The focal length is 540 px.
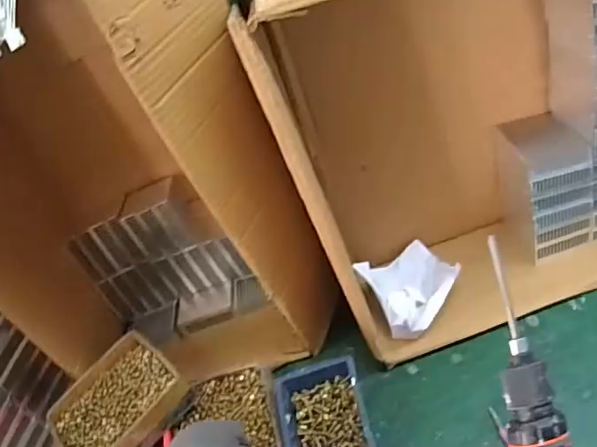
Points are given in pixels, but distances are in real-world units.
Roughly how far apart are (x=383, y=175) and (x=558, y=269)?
10.01 inches

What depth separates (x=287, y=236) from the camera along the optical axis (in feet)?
1.929

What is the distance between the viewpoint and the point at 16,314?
65.5 centimetres

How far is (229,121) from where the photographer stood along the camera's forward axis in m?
0.504

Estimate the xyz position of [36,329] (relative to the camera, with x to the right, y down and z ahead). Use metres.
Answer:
(-0.361, 0.125, 0.665)

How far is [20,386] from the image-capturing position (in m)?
0.689

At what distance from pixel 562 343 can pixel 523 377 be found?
308 mm

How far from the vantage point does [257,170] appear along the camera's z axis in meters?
0.544

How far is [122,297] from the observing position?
2.513 feet

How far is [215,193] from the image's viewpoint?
1.671 ft

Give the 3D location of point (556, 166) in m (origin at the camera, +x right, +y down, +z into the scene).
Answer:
(0.291, -0.074, 0.570)

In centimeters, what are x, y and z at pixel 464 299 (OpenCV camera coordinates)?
(21.1, 9.5, 66.4)

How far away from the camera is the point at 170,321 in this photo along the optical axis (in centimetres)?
77.3

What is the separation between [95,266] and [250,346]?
25.6cm

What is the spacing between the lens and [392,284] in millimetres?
699
